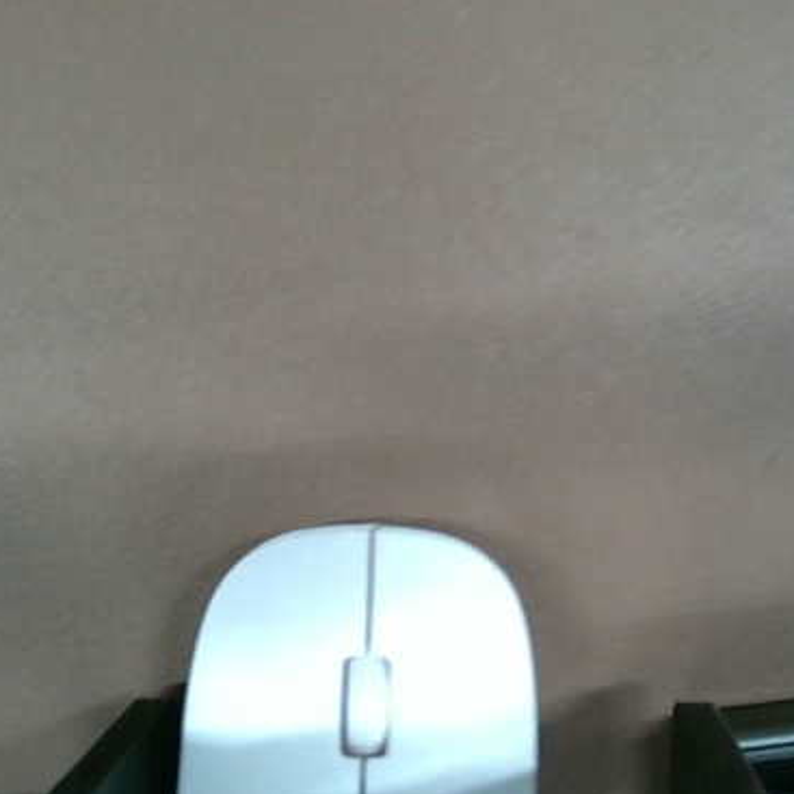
Question: How far am I from the mouse, measured at the fingertips?
Answer: 0.040 m.

